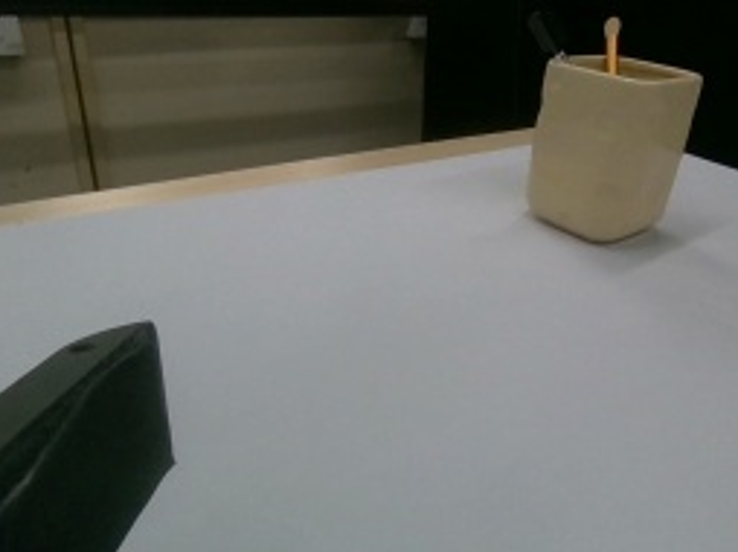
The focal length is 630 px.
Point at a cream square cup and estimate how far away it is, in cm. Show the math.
Position in the image: (614, 120)
Endpoints: (535, 129), (676, 165)
Apparent span = √((676 - 535)² + (165 - 129)²) = 146 px
Actual span ≈ 9.7 cm
Distance from the camera = focal length × actual span / apparent span = 630 × 9.7 / 146 = 41.9 cm
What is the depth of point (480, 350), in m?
0.312
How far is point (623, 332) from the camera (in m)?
0.337
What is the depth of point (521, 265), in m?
0.397
